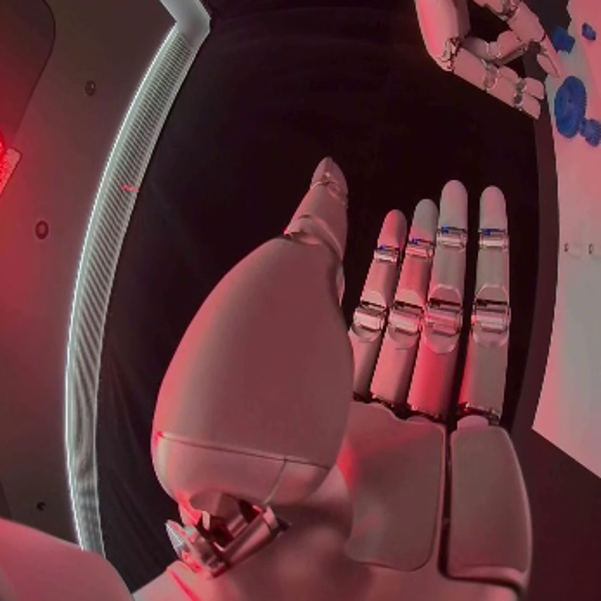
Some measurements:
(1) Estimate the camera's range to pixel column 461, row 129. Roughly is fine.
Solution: 491 mm
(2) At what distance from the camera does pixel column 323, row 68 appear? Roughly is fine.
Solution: 675 mm
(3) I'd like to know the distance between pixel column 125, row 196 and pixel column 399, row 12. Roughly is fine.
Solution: 1421 mm
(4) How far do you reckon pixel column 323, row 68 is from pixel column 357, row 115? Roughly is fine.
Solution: 242 mm
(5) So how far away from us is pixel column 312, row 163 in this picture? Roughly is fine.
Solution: 651 mm
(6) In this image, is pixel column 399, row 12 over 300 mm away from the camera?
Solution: Yes
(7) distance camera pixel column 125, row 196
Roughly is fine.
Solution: 978 mm
